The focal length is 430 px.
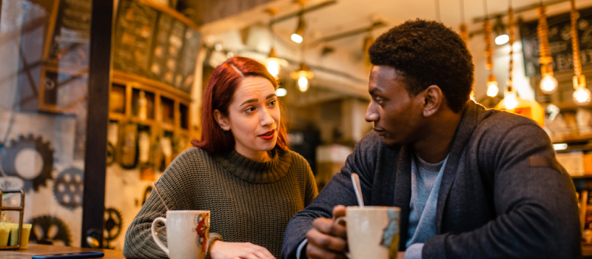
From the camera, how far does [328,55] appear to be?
7.39 metres

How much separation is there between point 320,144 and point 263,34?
143 inches

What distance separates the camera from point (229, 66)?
62.6 inches

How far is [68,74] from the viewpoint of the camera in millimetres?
2572

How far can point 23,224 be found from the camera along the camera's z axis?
153 centimetres

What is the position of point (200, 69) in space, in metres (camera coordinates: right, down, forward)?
(-1.08, -0.67, 4.87)

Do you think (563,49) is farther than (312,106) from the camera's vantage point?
No

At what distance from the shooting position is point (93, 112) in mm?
2459

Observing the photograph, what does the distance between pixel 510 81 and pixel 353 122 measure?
6.04 metres

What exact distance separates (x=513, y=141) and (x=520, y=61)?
6607mm

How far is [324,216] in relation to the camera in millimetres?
1176

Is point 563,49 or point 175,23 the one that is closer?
point 175,23

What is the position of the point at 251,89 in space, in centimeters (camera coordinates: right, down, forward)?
(-15, -14, 149)

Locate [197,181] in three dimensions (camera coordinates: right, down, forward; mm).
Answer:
(-334, 178, 1469)

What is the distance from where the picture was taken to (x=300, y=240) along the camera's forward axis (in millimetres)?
1005

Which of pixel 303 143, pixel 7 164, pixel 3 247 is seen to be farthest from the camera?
pixel 303 143

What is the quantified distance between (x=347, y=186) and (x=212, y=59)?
4133 mm

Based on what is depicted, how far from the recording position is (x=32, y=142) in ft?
7.97

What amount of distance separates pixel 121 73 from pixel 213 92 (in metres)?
2.29

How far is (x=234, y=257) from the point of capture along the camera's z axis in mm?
1058

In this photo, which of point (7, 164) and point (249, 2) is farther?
point (249, 2)

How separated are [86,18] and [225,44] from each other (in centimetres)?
295

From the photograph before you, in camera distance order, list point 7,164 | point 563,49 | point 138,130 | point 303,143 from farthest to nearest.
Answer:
point 303,143
point 563,49
point 138,130
point 7,164
